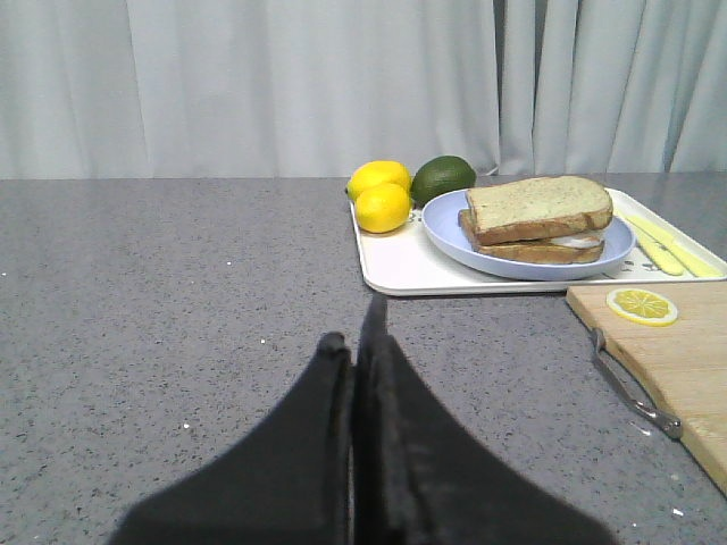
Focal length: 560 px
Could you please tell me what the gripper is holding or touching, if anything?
The gripper doesn't appear to be holding or touching anything.
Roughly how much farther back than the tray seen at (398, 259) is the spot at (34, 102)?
6.1 inches
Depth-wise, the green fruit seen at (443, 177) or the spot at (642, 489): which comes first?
The spot at (642, 489)
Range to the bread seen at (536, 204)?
23.2 inches
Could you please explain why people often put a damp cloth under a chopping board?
A damp cloth helps keep the board from sliding around while someone is chopping.
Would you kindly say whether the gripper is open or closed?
The gripper looks closed, though it is dark and blurry.
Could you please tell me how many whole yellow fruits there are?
There are two whole yellow fruits.
